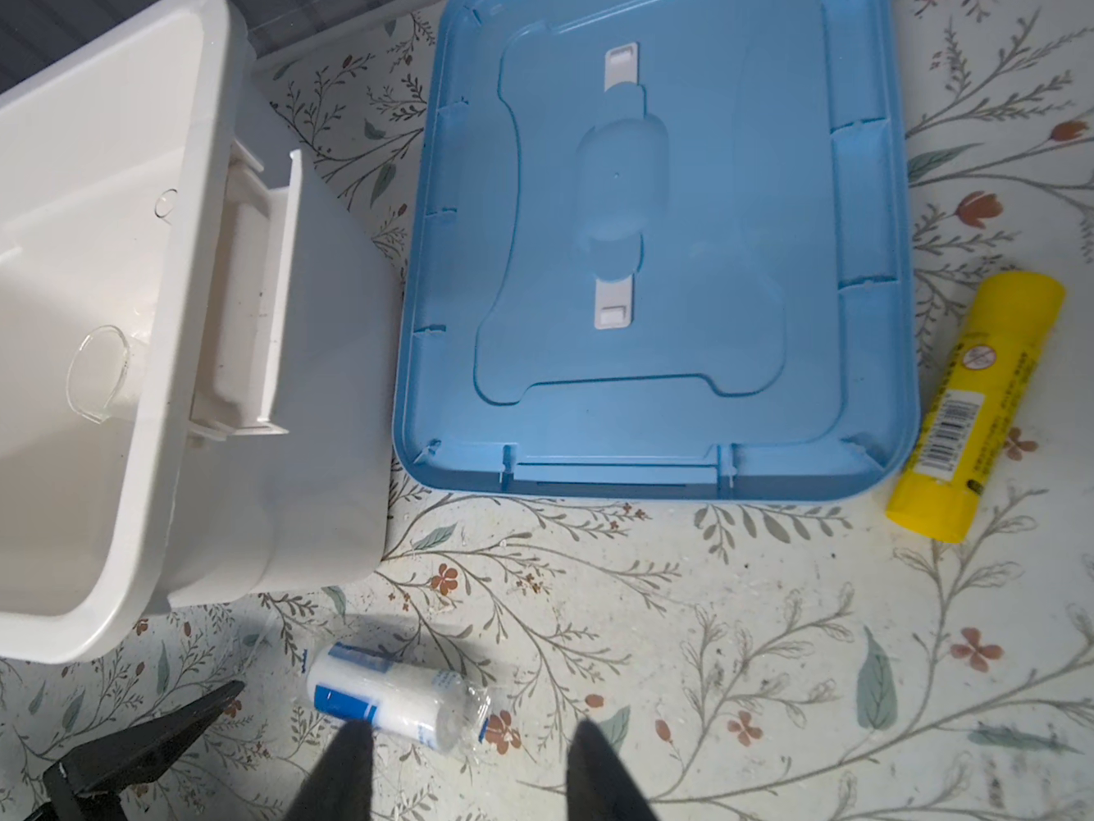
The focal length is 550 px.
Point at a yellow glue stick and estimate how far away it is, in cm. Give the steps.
Position in the image: (972, 408)
Edges: (921, 534), (1030, 273)
Size in the image = sqrt((1030 - 921)^2 + (534 - 273)^2) = 283 px
True size: about 9.9 cm
Distance from the camera = focal length * true size / size in the image = 550 * 9.9 / 283 = 19.2 cm
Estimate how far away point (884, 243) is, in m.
0.24
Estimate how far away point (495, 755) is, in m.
0.27
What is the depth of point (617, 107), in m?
0.32
